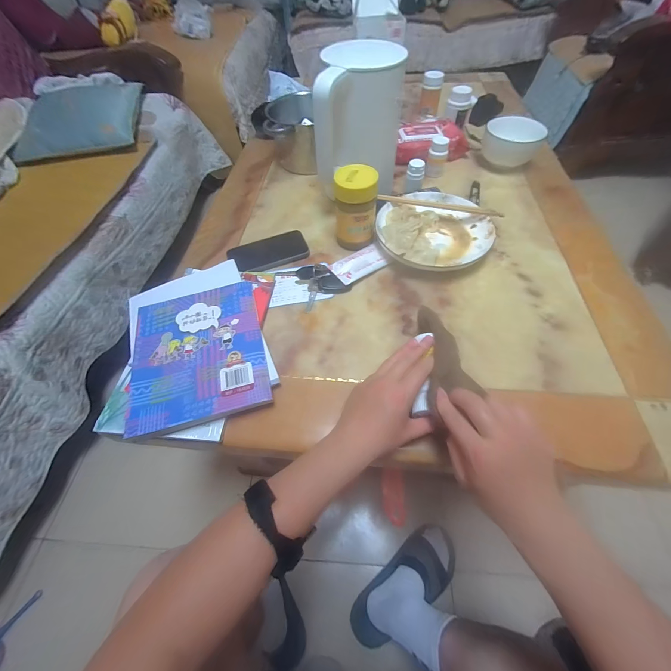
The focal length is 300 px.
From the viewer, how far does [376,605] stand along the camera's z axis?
0.59 meters

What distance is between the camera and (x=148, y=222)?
986 mm

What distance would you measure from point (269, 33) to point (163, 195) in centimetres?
137.3

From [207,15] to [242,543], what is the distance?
201.0cm

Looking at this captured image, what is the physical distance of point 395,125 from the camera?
542 millimetres

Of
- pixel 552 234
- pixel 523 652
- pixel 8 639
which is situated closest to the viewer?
pixel 523 652

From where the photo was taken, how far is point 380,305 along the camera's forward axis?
1.608ft

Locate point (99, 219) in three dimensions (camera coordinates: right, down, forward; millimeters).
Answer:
(-659, -323, 832)

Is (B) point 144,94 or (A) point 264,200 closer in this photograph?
(A) point 264,200

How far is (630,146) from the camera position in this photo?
1193 millimetres

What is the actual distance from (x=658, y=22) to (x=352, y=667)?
2.03 meters

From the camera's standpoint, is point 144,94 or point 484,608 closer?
point 484,608

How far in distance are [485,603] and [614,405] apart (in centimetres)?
55.3

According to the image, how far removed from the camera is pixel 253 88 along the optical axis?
141.8cm

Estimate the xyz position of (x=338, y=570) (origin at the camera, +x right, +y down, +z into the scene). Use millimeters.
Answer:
(9, 637, 807)

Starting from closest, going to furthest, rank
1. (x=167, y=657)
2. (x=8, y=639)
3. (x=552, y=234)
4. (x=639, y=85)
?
1. (x=167, y=657)
2. (x=552, y=234)
3. (x=8, y=639)
4. (x=639, y=85)

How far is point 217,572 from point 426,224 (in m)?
0.57

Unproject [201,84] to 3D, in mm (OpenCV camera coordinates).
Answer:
(-553, -1036, 1228)

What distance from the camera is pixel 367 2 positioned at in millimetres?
675

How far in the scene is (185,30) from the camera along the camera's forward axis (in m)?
1.35

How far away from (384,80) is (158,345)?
53.4 centimetres

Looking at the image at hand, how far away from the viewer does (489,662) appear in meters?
0.41

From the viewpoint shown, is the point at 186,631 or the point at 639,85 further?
the point at 639,85
